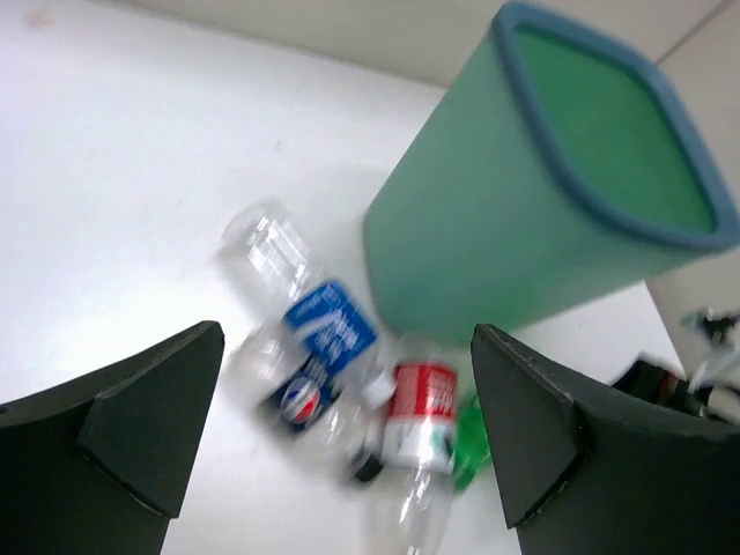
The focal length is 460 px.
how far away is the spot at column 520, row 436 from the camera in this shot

10.4 centimeters

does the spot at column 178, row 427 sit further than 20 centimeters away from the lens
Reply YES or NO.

NO

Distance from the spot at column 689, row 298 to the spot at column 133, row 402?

86.5 centimeters

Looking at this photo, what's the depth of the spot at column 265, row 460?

37.4 centimeters

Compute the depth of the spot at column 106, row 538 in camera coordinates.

8.6 centimeters

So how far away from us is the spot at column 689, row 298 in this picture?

73.2 centimeters

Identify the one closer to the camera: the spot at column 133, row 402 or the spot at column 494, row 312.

The spot at column 133, row 402

